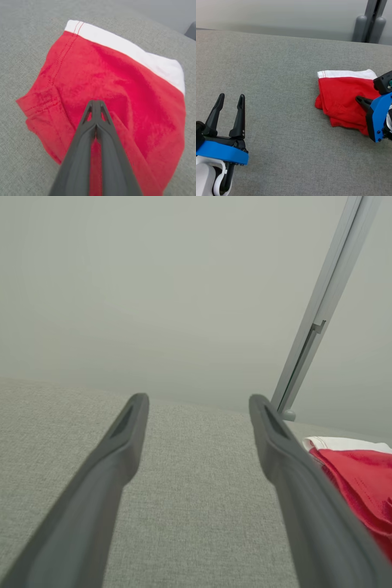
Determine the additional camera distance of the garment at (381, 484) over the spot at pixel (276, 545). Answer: 1.4 inches
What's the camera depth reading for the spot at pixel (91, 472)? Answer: 2.8 inches
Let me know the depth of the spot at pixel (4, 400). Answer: 14.4 inches
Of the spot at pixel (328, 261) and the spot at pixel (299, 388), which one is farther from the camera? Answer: the spot at pixel (299, 388)
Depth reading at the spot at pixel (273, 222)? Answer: 21.8 inches
